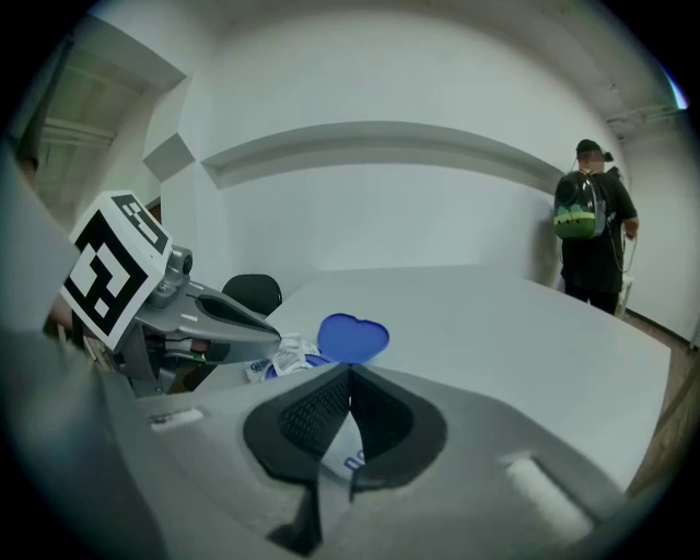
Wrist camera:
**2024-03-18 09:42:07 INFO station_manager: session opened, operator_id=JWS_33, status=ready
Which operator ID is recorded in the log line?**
The recorded operator ID is JWS_33.

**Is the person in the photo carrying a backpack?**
Yes, the person is carrying a backpack.

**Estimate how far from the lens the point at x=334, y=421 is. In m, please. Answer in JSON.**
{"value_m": 0.080}

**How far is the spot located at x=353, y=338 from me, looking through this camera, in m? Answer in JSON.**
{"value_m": 0.224}

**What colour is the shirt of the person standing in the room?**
The person's shirt is black.

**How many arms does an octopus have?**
An octopus has eight arms.

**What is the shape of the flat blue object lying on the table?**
The flat blue object resembles a heart with rounded edges.

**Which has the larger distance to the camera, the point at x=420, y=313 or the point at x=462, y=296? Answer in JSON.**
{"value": "point at x=462, y=296"}

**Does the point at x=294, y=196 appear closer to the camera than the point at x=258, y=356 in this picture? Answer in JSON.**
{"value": false}

